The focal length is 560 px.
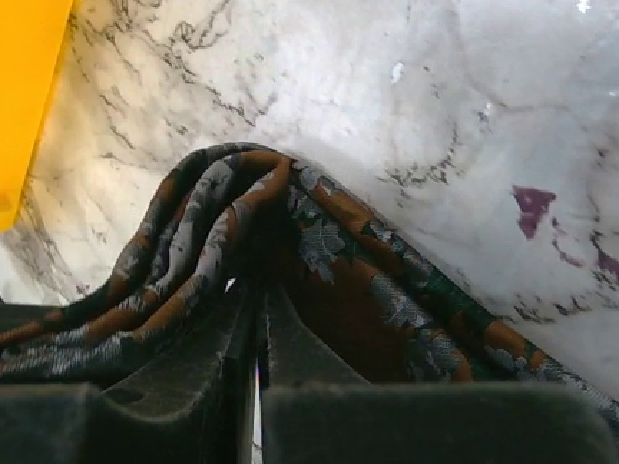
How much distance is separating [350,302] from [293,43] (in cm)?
6.4

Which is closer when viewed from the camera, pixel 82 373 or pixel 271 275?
pixel 82 373

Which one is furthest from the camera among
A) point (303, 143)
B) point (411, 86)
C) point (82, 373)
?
point (303, 143)

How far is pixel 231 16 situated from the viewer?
0.149 meters

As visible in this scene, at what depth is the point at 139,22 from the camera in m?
0.180

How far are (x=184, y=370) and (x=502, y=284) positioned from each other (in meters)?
0.062

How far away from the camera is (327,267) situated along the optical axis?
0.421ft

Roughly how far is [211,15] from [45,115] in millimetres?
126

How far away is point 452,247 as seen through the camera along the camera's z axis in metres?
0.115

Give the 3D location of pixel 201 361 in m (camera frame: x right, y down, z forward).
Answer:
(-0.017, 0.021, 0.089)

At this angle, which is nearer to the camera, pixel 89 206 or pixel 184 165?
pixel 184 165

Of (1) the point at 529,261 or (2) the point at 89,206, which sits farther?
(2) the point at 89,206

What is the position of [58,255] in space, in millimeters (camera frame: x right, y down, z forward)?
(-117, 11, 256)

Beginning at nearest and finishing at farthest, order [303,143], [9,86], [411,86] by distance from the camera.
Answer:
[411,86] < [303,143] < [9,86]

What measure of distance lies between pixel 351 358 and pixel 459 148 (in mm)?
51

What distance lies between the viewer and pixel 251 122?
0.150 m

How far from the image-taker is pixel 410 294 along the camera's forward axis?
118 millimetres

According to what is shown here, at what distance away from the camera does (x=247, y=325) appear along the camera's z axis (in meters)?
0.109

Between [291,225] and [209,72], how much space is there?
0.185 ft

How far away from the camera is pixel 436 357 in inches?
4.38

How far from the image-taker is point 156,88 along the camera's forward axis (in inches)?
7.06

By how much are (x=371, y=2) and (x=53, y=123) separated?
0.173 meters

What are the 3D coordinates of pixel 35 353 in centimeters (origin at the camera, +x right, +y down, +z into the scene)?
(-4.3, 1.9, 8.5)
